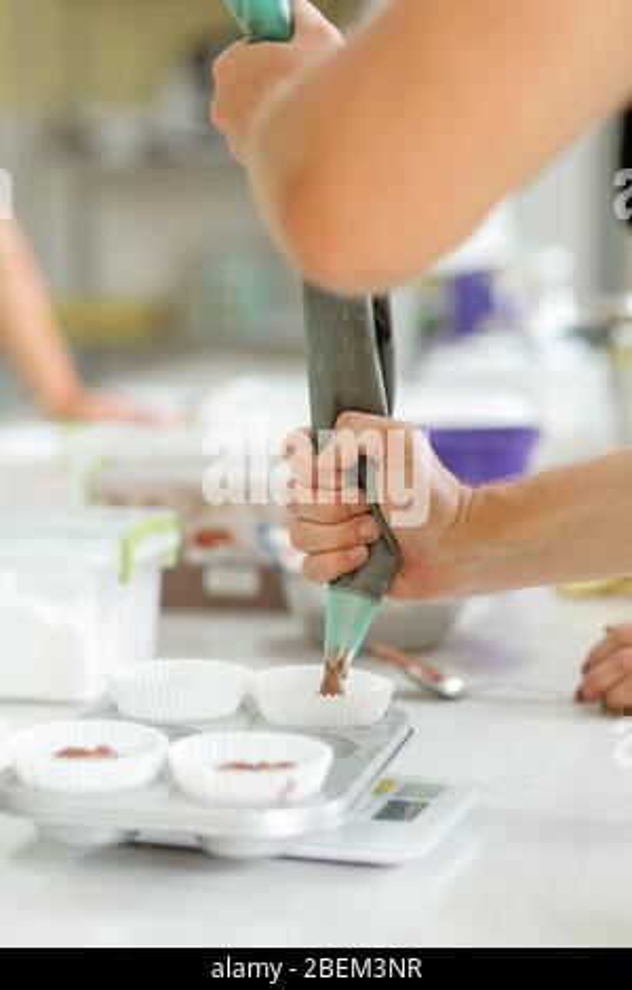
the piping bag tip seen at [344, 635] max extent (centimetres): 6
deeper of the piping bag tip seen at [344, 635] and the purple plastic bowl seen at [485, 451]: purple plastic bowl
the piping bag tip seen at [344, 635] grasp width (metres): 0.02
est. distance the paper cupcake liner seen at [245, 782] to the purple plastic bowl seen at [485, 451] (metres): 0.79
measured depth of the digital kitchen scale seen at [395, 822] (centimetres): 145
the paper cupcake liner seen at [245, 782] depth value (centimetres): 137
